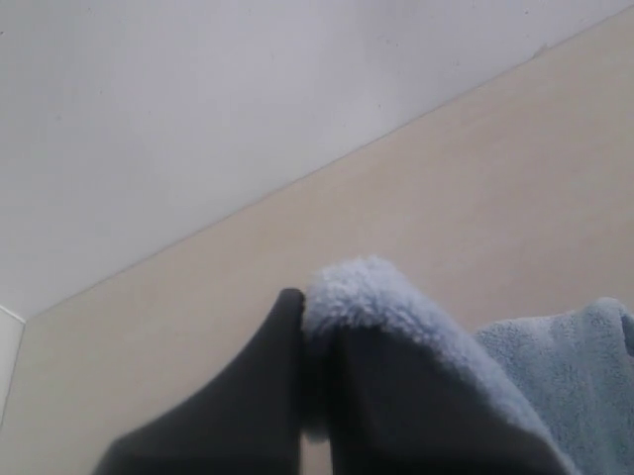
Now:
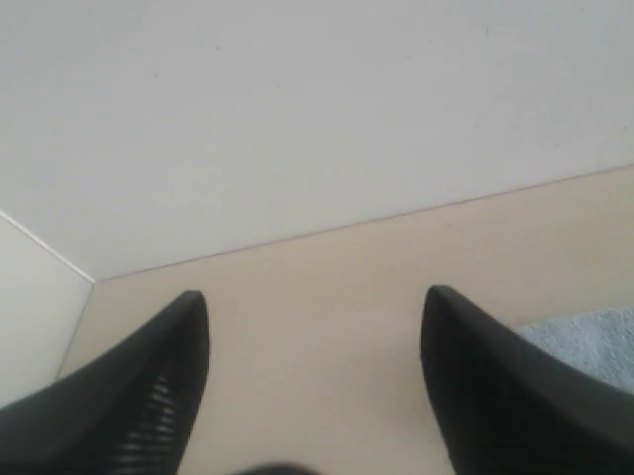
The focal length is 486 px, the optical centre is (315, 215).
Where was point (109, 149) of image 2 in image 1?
[30, 181]
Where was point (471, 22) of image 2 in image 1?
[265, 48]
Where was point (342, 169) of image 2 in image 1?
[213, 166]
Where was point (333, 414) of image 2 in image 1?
[237, 327]
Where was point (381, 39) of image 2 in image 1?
[214, 66]
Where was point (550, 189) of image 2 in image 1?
[355, 154]
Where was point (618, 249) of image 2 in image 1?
[396, 175]
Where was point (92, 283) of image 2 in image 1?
[23, 323]
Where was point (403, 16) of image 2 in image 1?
[224, 50]
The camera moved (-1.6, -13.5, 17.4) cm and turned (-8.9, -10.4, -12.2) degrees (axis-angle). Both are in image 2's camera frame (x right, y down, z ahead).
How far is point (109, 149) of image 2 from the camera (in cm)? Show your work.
Match in image 1: (30, 181)
Lens distortion: small
Without the rotation = (30, 181) rotated by (8.9, 10.4, 12.2) degrees = (151, 62)
Disparity in y = 62 - 149 = -87 px
Pixels from centre = 62 - 215 = -153 px
Depth = (focal length × move down - pixels from centre × move ahead) / disparity = (486 × (-13.5) - (-153) × 17.4) / (-87) = (-6561 - (-2662.2)) / (-87) = -3898.8 / (-87) = 44.8 cm
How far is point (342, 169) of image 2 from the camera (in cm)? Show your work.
Match in image 1: (213, 166)
Lens distortion: small
Without the rotation = (213, 166) rotated by (8.9, 10.4, 12.2) degrees = (321, 78)
Disparity in y = 78 - 169 = -91 px
Pixels from centre = 78 - 215 = -137 px
Depth = (focal length × move down - pixels from centre × move ahead) / disparity = (486 × (-13.5) - (-137) × 17.4) / (-91) = (-6561 - (-2383.8)) / (-91) = -4177.2 / (-91) = 45.9 cm
